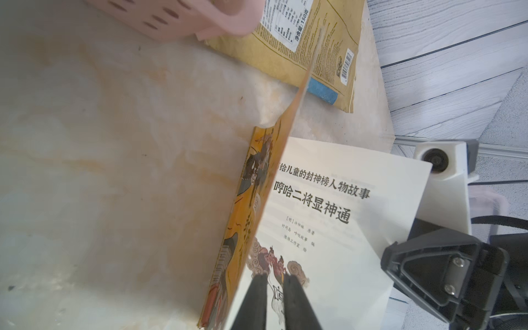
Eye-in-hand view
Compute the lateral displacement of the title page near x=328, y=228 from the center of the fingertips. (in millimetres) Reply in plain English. 50 mm to the right to line up with the title page near x=328, y=228.
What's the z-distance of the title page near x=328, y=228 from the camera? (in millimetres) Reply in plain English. Approximately 155 mm.
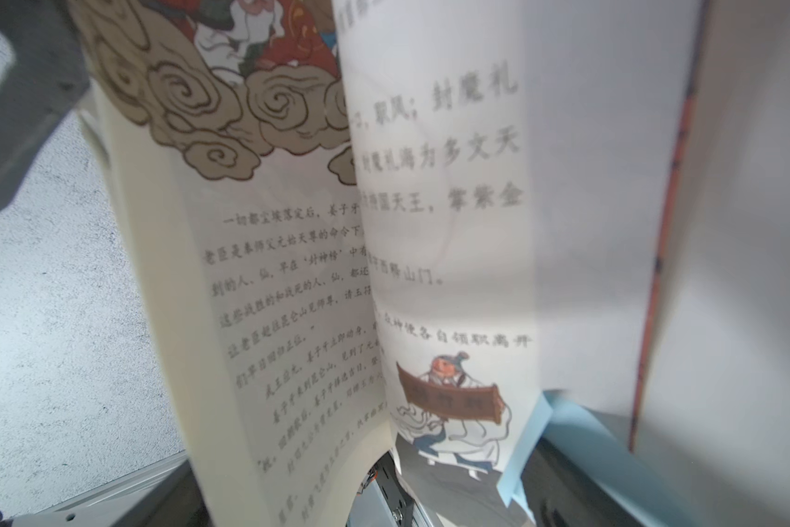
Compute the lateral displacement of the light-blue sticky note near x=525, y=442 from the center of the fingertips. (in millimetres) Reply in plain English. 38 mm to the right to line up with the light-blue sticky note near x=525, y=442.
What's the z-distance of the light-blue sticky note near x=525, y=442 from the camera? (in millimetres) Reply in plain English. Approximately 79 mm.
